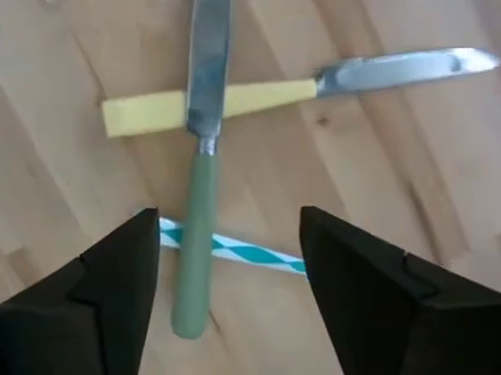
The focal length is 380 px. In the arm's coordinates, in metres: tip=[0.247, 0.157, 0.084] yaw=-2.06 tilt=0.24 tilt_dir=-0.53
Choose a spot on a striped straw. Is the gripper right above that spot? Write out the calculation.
Striped straw: pixel (231, 250)
Spot straight below the gripper: (220, 175)
Error right in the image: about 0.006 m
Error up in the image: about -0.042 m
Image right, in the arm's axes = (cos(yaw), sin(yaw)) = (cos(-2.06), sin(-2.06)) = (-0.470, -0.883)
Image up, in the arm's axes = (-sin(yaw), cos(yaw)) = (0.883, -0.470)
Move = error right * image right + error up * image up = 0.006 * (-0.470, -0.883) + (-0.042) * (0.883, -0.470) = (-0.040, 0.014) m
Target = tip + move = (0.247, 0.157) + (-0.040, 0.014) = (0.207, 0.171) m
Distance to move = sqrt((-0.040)^2 + 0.014^2) = 0.042 m
Lined up (within 0.02 m)? 0.042 >= 0.02, so no
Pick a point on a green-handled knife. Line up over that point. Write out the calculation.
Green-handled knife: pixel (200, 207)
Spot straight below the gripper: (220, 175)
Error right in the image: about -0.010 m
Error up in the image: about -0.017 m
Image right, in the arm's axes = (cos(yaw), sin(yaw)) = (cos(-2.06), sin(-2.06)) = (-0.470, -0.883)
Image up, in the arm's axes = (-sin(yaw), cos(yaw)) = (0.883, -0.470)
Move = error right * image right + error up * image up = -0.010 * (-0.470, -0.883) + (-0.017) * (0.883, -0.470) = (-0.010, 0.017) m
Target = tip + move = (0.247, 0.157) + (-0.010, 0.017) = (0.237, 0.174) m
Distance to move = sqrt((-0.010)^2 + 0.017^2) = 0.01972 m
Already lined up (within 0.02 m)? 0.01972 < 0.02, so yes
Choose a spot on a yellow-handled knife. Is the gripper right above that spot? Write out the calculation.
Yellow-handled knife: pixel (256, 97)
Spot straight below the gripper: (220, 175)
Error right in the image: about 0.019 m
Error up in the image: about 0.041 m
Image right, in the arm's axes = (cos(yaw), sin(yaw)) = (cos(-2.06), sin(-2.06)) = (-0.470, -0.883)
Image up, in the arm's axes = (-sin(yaw), cos(yaw)) = (0.883, -0.470)
Move = error right * image right + error up * image up = 0.019 * (-0.470, -0.883) + 0.041 * (0.883, -0.470) = (0.027, -0.036) m
Target = tip + move = (0.247, 0.157) + (0.027, -0.036) = (0.274, 0.121) m
Distance to move = sqrt(0.027^2 + (-0.036)^2) = 0.045 m
Lined up (within 0.02 m)? 0.045 >= 0.02, so no
